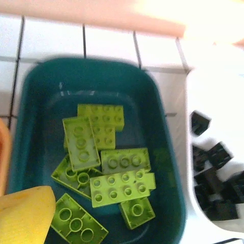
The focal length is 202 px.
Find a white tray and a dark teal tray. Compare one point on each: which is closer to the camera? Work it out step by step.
White tray: pixel (226, 101), depth ~ 38.3 cm
Dark teal tray: pixel (39, 86), depth ~ 24.8 cm
Depths: 24.8 < 38.3
Closer: dark teal tray
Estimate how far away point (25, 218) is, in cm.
7.4
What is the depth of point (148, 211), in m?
0.24
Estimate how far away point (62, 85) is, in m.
0.28
